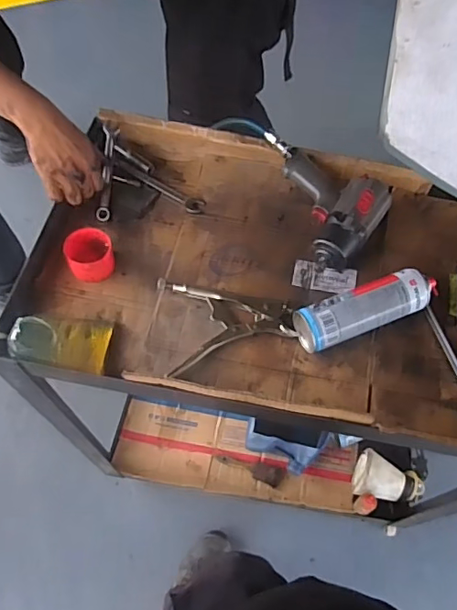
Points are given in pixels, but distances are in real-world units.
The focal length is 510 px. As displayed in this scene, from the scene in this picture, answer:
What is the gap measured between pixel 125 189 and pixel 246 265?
251 millimetres

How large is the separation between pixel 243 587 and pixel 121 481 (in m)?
0.876

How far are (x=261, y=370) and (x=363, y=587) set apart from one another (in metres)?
0.939

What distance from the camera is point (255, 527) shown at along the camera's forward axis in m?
1.403

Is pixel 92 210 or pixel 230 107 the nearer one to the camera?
pixel 92 210

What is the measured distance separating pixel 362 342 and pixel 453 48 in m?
0.557

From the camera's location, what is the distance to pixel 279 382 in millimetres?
723

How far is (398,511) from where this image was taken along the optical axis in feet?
4.292

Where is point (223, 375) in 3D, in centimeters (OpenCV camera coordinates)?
(-0.2, 10.0, 72.4)

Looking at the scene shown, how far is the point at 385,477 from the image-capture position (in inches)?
50.70

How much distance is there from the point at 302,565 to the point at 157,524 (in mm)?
410

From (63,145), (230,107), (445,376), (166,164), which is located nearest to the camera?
(445,376)

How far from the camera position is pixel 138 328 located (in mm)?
766

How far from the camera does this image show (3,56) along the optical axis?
1.564 metres

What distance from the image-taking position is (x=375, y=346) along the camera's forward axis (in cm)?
74.9

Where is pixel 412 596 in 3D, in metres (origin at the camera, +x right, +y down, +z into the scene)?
(0.478, 0.749, 1.256)

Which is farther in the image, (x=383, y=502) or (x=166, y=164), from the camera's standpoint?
(x=383, y=502)

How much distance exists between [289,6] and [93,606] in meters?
1.513

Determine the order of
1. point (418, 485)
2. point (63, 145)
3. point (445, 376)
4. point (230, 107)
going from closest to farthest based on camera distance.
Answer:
point (445, 376) < point (63, 145) < point (230, 107) < point (418, 485)

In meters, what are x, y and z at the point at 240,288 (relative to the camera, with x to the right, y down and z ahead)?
(0.023, -0.025, 0.796)

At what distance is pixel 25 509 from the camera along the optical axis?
144.0 centimetres

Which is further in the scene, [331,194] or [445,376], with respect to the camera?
[331,194]

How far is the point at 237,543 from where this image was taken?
1396mm
